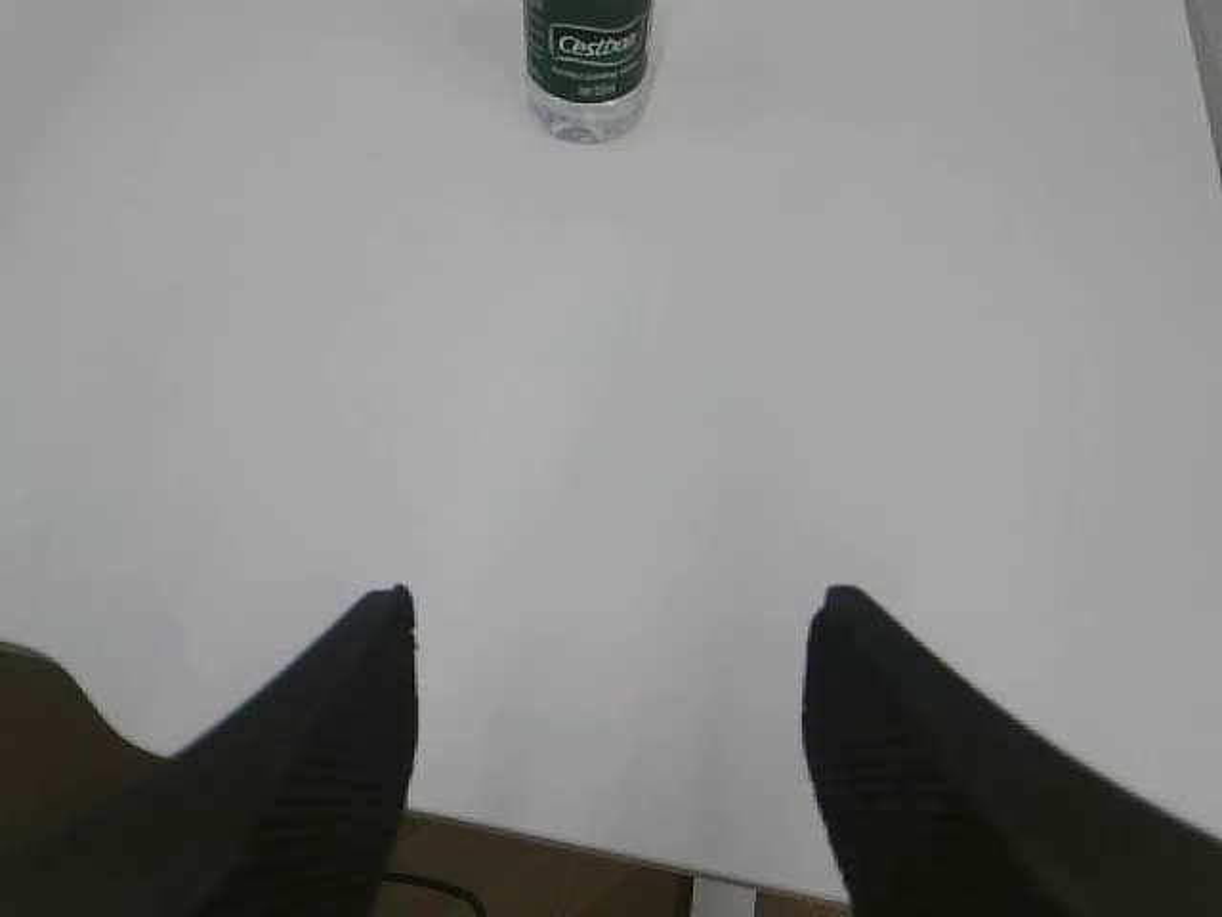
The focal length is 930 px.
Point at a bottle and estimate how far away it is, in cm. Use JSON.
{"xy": [587, 46], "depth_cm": 40.3}
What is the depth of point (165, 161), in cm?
43.5
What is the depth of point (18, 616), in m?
0.325
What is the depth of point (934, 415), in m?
0.383
